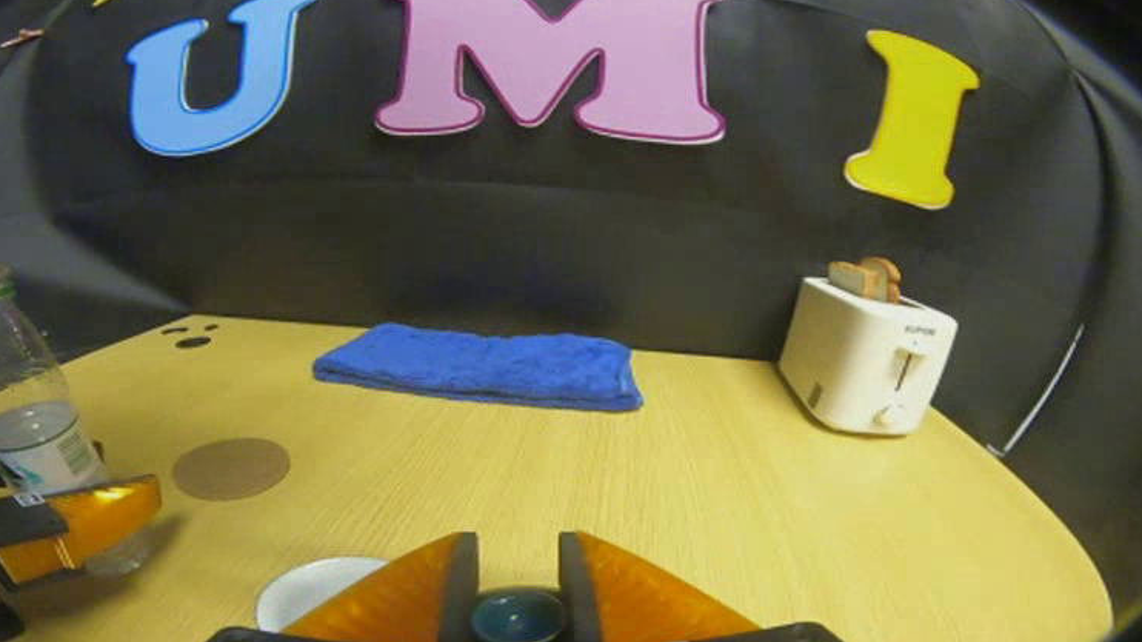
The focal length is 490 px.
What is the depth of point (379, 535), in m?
0.30
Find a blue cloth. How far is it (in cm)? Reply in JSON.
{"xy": [482, 367], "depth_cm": 53.9}
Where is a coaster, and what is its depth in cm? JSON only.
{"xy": [231, 468], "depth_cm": 35.3}
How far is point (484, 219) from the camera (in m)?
0.58
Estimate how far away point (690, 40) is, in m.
0.42
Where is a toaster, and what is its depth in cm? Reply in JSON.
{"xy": [865, 356], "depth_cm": 37.7}
